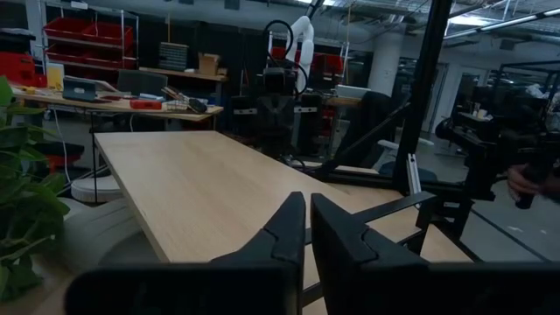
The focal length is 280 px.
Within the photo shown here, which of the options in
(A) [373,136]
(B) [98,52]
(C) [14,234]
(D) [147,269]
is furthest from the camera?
(B) [98,52]

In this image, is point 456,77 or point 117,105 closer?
point 117,105

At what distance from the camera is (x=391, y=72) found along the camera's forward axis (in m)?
4.45

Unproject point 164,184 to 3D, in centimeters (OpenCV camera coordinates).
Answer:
(-11.4, 2.3, 27.5)

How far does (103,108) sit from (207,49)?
2.76 meters

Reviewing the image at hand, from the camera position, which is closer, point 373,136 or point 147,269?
point 147,269

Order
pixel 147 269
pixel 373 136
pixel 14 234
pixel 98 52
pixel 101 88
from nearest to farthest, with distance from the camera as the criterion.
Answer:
1. pixel 147 269
2. pixel 14 234
3. pixel 373 136
4. pixel 101 88
5. pixel 98 52

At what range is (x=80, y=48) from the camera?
3.96m

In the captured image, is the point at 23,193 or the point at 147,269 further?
the point at 23,193

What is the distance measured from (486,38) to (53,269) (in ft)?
17.93

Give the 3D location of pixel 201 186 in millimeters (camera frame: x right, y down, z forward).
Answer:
(-79, 26, 280)

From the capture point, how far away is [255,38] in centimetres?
414.6

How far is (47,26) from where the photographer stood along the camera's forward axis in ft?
12.85

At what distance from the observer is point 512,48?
13.680 feet

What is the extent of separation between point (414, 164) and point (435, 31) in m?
0.33

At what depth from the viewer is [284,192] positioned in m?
0.30

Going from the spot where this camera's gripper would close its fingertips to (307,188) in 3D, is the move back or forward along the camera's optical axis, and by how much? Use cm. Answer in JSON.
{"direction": "forward", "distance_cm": 20.7}

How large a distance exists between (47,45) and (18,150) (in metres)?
4.97

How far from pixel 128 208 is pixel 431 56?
74.2 centimetres

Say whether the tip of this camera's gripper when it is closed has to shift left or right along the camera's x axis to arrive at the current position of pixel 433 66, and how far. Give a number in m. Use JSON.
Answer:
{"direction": "right", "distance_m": 0.372}

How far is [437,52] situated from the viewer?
69.9 centimetres

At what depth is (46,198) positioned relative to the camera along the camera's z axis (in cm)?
32.0

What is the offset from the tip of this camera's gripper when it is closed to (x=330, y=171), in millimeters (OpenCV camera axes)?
(122, 13, 667)

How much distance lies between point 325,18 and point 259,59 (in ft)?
4.09

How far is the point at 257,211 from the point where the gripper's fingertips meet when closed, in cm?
14.4

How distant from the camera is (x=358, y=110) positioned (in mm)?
2160

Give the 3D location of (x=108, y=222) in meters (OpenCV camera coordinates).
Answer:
(-0.227, 0.082, 0.367)
